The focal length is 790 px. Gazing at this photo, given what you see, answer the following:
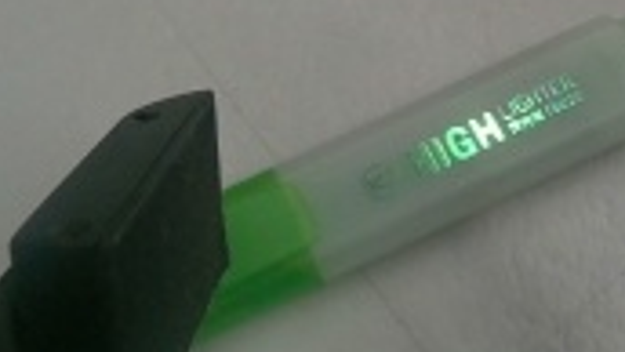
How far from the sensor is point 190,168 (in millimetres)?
90

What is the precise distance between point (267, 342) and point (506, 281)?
0.157 ft

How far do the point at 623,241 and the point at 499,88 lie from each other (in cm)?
4.0

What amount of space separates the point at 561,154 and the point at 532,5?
0.134 feet

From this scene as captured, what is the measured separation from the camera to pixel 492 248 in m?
0.16

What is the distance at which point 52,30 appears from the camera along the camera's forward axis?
0.18 m

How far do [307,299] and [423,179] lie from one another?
0.109ft

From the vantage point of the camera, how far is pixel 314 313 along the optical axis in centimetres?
15.7

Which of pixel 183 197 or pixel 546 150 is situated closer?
pixel 183 197

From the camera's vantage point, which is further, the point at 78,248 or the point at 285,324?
the point at 285,324

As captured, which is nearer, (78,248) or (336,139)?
(78,248)

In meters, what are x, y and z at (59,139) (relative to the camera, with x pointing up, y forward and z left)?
(0.008, 0.173, 0.053)

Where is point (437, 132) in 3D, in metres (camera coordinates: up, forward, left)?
(0.008, 0.149, -0.024)

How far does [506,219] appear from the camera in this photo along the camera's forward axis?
0.16m

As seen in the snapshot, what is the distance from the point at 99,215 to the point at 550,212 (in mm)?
107

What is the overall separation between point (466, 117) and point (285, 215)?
1.53 inches

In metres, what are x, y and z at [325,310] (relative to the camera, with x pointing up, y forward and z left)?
(-0.026, 0.156, -0.003)

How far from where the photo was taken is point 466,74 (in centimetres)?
16.8

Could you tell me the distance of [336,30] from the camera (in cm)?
17.5

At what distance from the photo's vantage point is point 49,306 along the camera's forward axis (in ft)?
0.23

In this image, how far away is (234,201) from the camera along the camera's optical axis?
148mm
